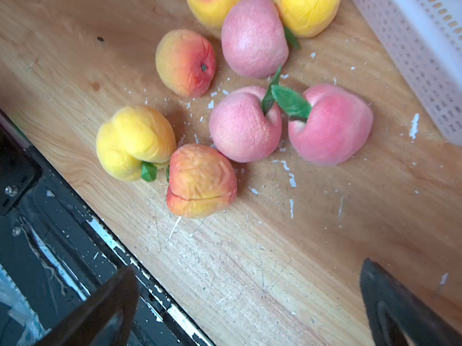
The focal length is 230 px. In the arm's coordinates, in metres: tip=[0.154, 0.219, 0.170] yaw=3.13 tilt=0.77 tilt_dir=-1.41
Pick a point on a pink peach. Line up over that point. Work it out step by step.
Pink peach: pixel (326, 139)
Going straight down, the gripper lands at: (276, 242)
Offset right in the image: about 0.049 m
Offset up in the image: about 0.083 m
Image right, in the arm's axes = (cos(yaw), sin(yaw)) = (cos(3.13), sin(3.13)) = (-1.000, 0.012)
Image up, in the arm's axes = (-sin(yaw), cos(yaw)) = (-0.012, -1.000)
Move = offset right * image right + offset up * image up = 0.049 * (-1.000, 0.012) + 0.083 * (-0.012, -1.000) = (-0.050, -0.082) m
New position = tip + move = (0.154, 0.219) + (-0.050, -0.082) = (0.104, 0.137) m
Distance to move = sqrt((-0.050)^2 + (-0.082)^2) = 0.096 m
Lined up before the move (within 0.02 m)? 0.096 >= 0.02, so no
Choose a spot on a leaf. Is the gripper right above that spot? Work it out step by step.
Leaf: pixel (290, 99)
Going straight down, the gripper lands at: (276, 242)
Offset right in the image: about 0.020 m
Offset up in the image: about 0.122 m
Image right, in the arm's axes = (cos(yaw), sin(yaw)) = (cos(3.13), sin(3.13)) = (-1.000, 0.012)
Image up, in the arm's axes = (-sin(yaw), cos(yaw)) = (-0.012, -1.000)
Move = offset right * image right + offset up * image up = 0.020 * (-1.000, 0.012) + 0.122 * (-0.012, -1.000) = (-0.021, -0.122) m
New position = tip + move = (0.154, 0.219) + (-0.021, -0.122) = (0.133, 0.097) m
Distance to move = sqrt((-0.021)^2 + (-0.122)^2) = 0.124 m
Lined up (within 0.02 m)? 0.124 >= 0.02, so no
